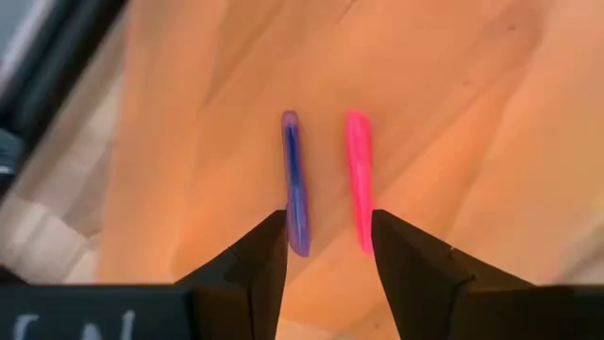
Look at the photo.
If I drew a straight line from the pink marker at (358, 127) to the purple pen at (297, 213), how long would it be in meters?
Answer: 0.063
